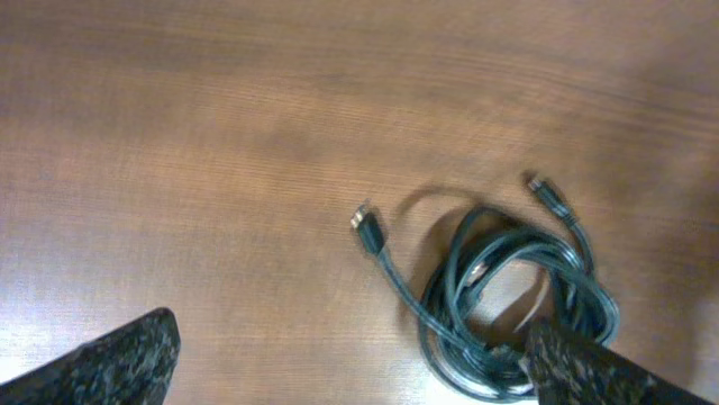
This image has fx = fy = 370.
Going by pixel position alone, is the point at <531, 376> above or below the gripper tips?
below

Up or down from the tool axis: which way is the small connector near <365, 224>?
down

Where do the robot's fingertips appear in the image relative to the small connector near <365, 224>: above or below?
below

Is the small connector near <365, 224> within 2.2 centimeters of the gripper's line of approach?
no

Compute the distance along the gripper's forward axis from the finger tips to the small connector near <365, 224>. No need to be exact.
about 15 centimeters

